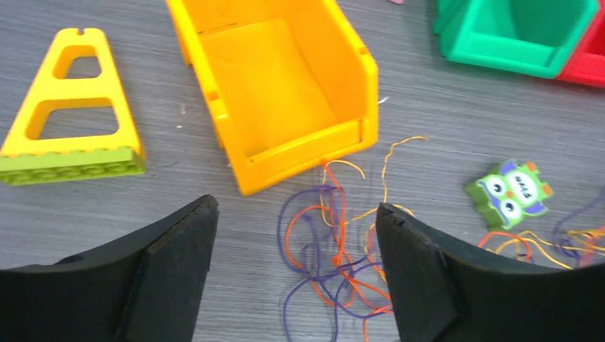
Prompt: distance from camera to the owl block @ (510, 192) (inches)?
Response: 11 in

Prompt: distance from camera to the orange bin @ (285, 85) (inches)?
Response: 12 in

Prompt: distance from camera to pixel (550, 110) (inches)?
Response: 13 in

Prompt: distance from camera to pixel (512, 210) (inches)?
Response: 11 in

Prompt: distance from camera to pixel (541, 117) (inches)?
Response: 13 in

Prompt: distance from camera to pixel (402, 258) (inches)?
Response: 4 in

